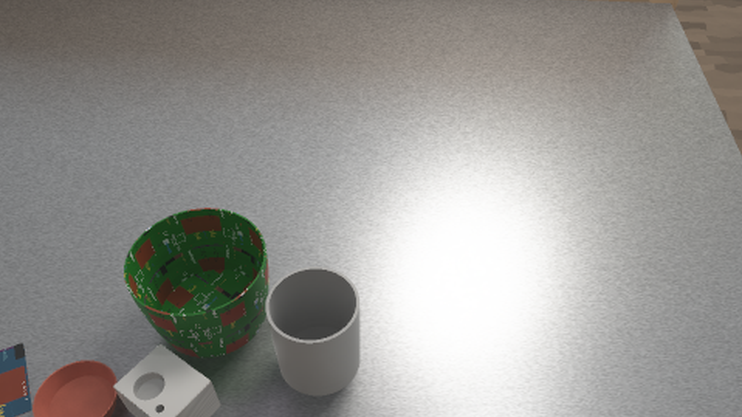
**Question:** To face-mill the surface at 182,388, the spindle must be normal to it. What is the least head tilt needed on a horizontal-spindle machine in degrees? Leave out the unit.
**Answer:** 90

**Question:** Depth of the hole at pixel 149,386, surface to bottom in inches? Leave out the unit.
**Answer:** 0.5

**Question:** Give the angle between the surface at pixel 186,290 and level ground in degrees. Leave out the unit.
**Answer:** 2

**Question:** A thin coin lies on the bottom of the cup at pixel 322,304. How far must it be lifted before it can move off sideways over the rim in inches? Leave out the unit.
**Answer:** 3.8

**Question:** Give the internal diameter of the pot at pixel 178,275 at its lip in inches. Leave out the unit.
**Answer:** 5.3

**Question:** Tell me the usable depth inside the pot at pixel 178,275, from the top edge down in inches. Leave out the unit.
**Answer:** 3.5

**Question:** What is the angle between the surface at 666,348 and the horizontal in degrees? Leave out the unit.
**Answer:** 0

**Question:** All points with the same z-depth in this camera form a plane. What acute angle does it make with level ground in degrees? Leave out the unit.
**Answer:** 45

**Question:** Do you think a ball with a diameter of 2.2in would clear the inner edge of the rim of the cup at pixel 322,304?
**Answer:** Yes

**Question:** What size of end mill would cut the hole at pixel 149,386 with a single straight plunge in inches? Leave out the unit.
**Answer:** 1.1

